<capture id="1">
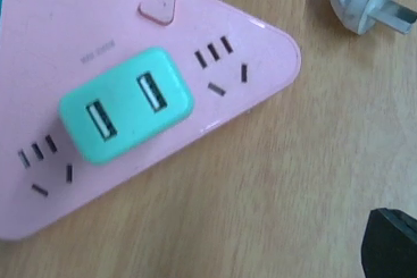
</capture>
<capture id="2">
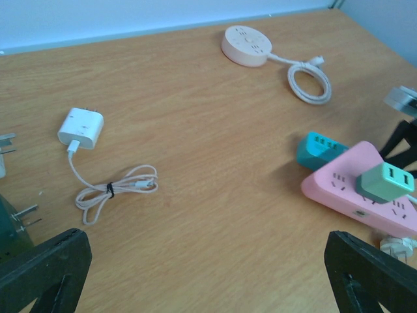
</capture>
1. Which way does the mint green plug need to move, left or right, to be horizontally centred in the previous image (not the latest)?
right
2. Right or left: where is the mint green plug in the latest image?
right
